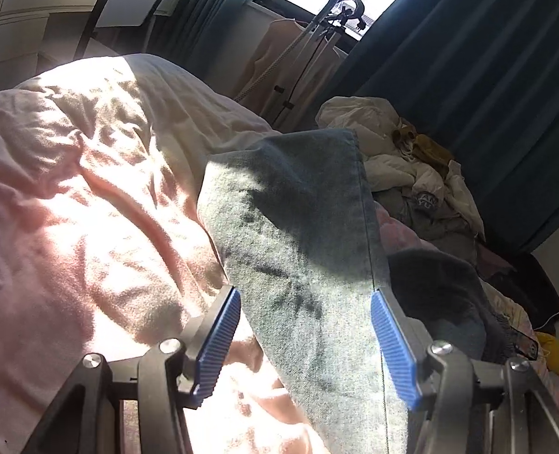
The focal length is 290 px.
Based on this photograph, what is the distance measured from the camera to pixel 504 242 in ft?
4.684

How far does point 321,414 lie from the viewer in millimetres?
190

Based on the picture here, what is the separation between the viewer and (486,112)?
43.15 inches

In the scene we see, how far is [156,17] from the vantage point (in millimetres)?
1112

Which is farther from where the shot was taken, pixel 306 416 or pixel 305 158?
pixel 305 158

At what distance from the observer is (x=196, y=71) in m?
1.384

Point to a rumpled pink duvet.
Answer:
(73, 204)

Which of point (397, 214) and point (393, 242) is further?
point (397, 214)

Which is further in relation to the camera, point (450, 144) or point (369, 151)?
point (450, 144)

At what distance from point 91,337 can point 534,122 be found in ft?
6.093

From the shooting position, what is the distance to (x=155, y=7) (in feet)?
2.735

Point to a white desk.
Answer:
[27, 9]

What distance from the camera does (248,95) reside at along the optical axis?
132.4cm

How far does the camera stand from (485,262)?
3.969 ft

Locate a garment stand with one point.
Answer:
(332, 23)

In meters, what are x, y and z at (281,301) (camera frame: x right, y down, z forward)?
(0.001, 0.064, 0.241)

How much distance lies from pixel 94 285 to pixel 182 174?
18.1 cm

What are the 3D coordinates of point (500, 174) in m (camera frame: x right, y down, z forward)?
(1.236, -0.288, 1.217)

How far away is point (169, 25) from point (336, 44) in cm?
94.6

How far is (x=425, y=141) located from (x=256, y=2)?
120.1 centimetres
